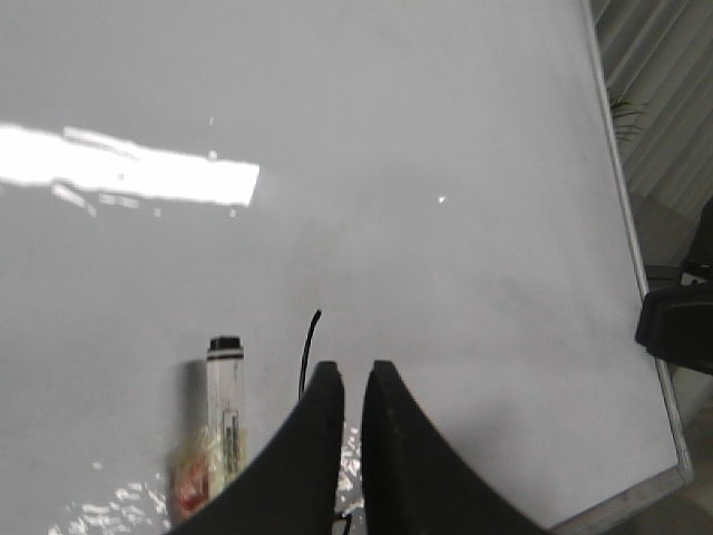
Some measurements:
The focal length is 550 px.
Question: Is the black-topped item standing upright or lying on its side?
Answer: upright

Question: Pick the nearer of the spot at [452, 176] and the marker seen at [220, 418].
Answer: The marker seen at [220, 418]

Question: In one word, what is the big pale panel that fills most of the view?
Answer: Whiteboard

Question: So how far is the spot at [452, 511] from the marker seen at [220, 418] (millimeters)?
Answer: Approx. 195 mm

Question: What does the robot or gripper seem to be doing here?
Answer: It seems to be reaching toward a marker-like item near a whiteboard, perhaps to pick it up.

